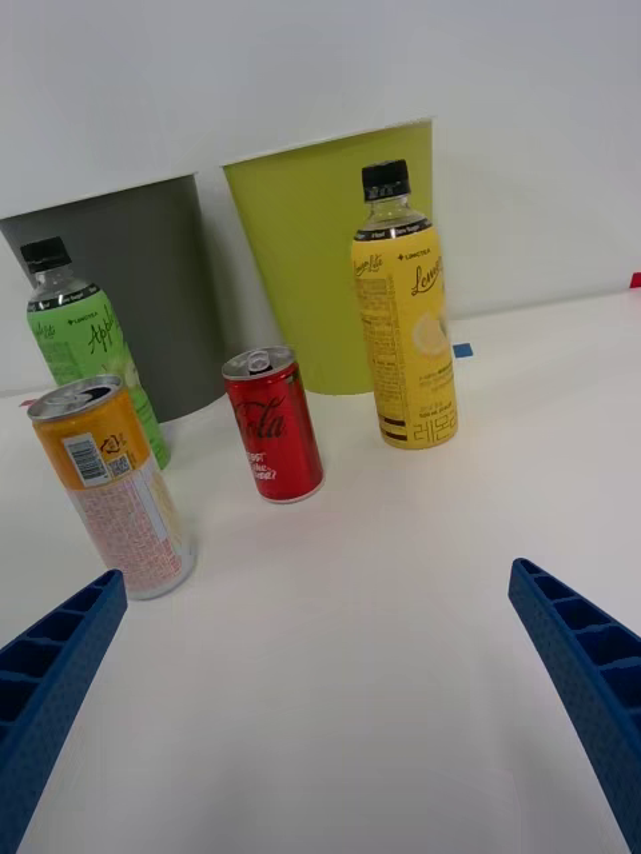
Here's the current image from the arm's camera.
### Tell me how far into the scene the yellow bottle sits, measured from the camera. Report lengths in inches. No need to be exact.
14 inches

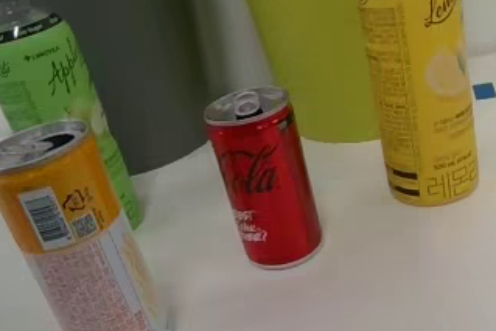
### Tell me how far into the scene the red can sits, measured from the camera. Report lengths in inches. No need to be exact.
14 inches

